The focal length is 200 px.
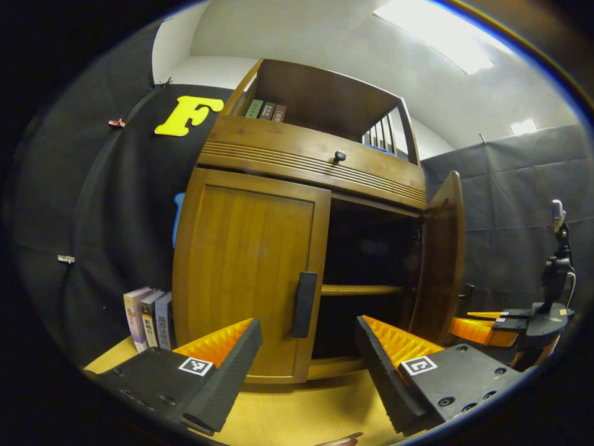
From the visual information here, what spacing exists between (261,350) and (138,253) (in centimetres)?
65.7

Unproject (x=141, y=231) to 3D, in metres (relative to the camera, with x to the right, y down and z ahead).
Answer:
(-0.636, 0.035, 0.625)

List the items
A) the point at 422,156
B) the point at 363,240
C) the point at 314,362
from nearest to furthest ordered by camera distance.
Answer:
the point at 314,362
the point at 363,240
the point at 422,156

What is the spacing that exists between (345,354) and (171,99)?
1.53 m

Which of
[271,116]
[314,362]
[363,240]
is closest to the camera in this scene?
[314,362]

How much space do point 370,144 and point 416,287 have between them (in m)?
0.74

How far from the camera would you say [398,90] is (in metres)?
1.34

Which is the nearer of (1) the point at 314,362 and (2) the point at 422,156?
(1) the point at 314,362

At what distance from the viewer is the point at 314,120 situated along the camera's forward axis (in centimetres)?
83.2

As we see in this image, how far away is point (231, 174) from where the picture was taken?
352 mm

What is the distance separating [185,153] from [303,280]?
795 mm

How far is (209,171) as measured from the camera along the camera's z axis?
0.34 m

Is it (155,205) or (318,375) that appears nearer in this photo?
(318,375)

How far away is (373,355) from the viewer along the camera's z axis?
88 millimetres

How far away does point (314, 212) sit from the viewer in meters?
0.38

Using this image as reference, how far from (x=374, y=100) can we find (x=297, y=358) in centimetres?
101.2

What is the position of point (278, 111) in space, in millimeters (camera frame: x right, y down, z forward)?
(-78, -484, 649)

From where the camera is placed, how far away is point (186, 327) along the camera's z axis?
0.939 feet

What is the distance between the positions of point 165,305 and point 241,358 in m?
0.45

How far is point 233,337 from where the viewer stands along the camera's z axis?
0.11m

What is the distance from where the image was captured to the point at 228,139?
36.3 centimetres

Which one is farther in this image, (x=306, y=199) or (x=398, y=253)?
(x=398, y=253)

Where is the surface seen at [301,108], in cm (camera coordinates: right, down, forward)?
(1.1, -58.8, 75.5)
